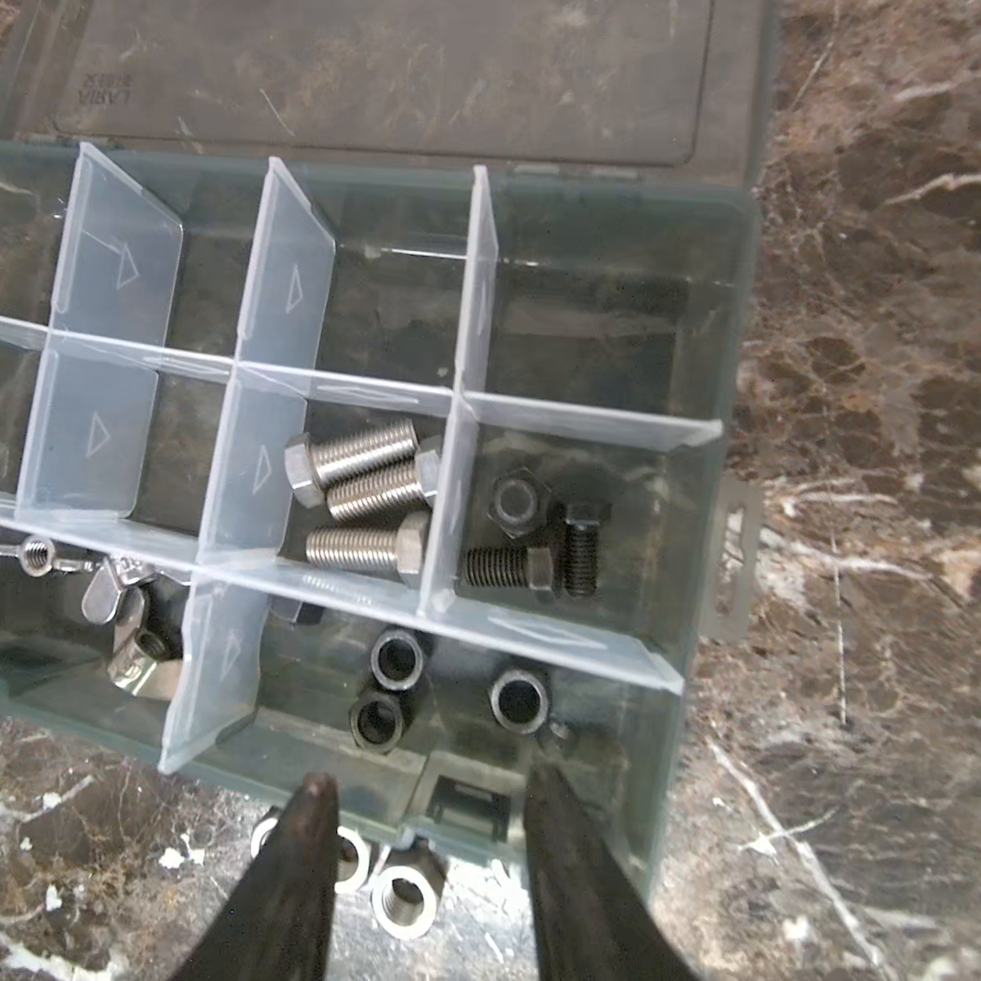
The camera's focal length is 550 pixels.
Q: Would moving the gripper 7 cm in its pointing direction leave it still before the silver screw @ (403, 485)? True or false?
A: True
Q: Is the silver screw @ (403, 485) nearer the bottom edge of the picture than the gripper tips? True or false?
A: False
